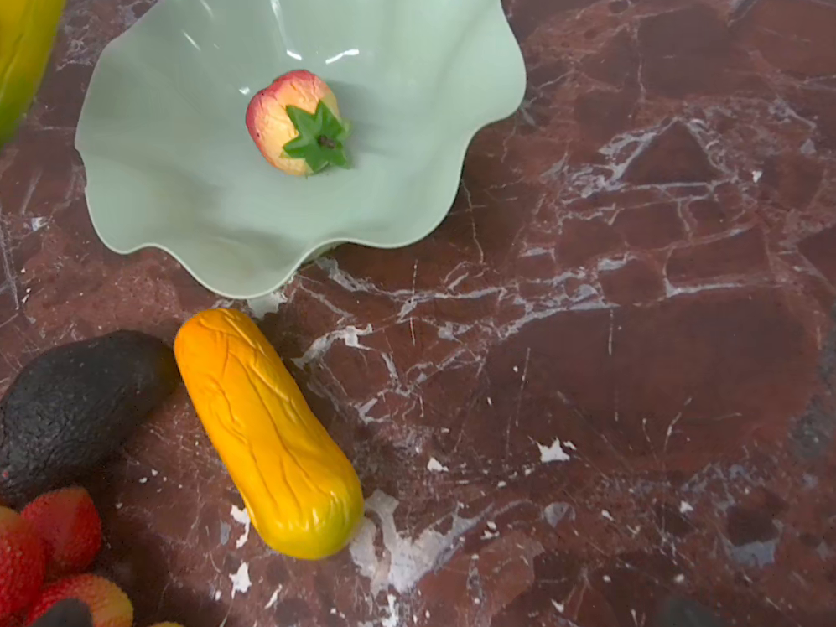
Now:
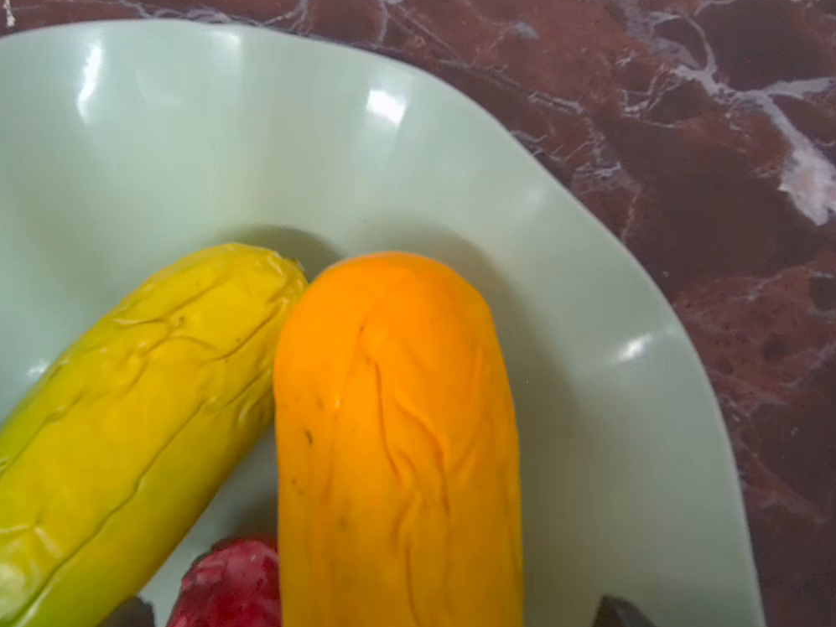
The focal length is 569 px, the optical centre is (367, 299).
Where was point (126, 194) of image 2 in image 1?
[276, 8]
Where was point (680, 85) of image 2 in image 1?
out of view
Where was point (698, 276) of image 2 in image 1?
[549, 15]
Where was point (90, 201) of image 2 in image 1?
[262, 13]
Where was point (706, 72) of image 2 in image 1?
out of view
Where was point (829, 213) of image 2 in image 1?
out of view
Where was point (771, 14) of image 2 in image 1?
out of view
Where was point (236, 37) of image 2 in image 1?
out of view
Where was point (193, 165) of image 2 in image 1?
out of view
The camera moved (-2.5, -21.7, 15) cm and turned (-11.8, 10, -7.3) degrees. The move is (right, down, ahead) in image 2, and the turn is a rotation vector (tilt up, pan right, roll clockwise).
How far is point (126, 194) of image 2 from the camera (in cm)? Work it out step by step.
In image 1: (276, 8)
Lens distortion: small, but non-square pixels can throw off triangulation
Depth ≈ 14.1 cm
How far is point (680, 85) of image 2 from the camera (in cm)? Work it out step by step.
In image 1: out of view, so can't triangulate
Depth ≈ 19.6 cm
